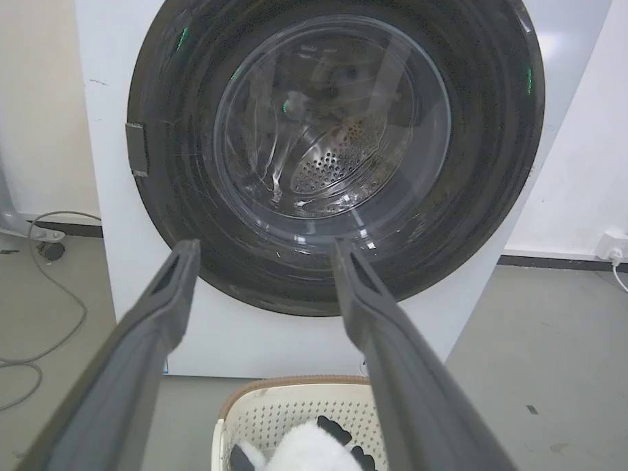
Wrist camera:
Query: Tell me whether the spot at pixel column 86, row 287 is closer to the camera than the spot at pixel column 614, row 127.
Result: Yes.
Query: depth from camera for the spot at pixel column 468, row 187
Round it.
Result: 18 inches, roughly.
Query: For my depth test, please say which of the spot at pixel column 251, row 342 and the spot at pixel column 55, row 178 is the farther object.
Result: Probably the spot at pixel column 55, row 178.
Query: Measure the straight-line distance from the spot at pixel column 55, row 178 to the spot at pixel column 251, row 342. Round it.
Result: I'd say 32 inches.
